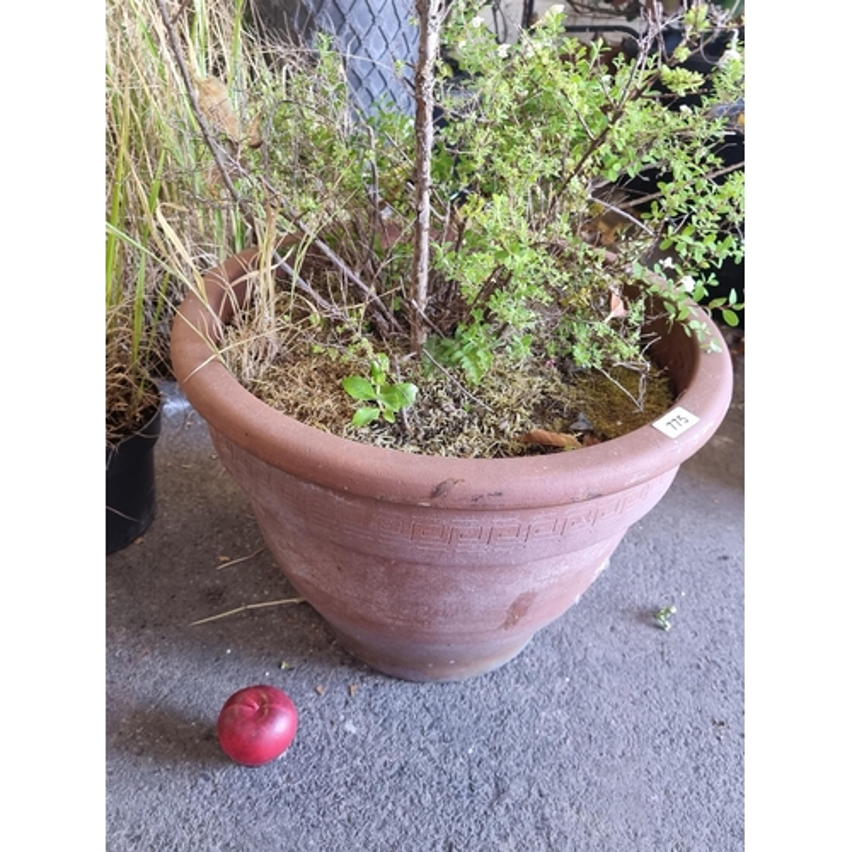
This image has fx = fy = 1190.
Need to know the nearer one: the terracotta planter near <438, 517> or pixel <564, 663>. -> That's the terracotta planter near <438, 517>.
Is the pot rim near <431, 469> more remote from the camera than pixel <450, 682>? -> No.
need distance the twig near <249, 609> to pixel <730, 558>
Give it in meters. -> I get 0.545 m.
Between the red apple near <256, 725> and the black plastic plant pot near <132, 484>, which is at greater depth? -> Probably the black plastic plant pot.
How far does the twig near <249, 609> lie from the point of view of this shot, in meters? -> It's 1.234 m away.
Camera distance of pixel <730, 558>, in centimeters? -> 135.5 cm, roughly.
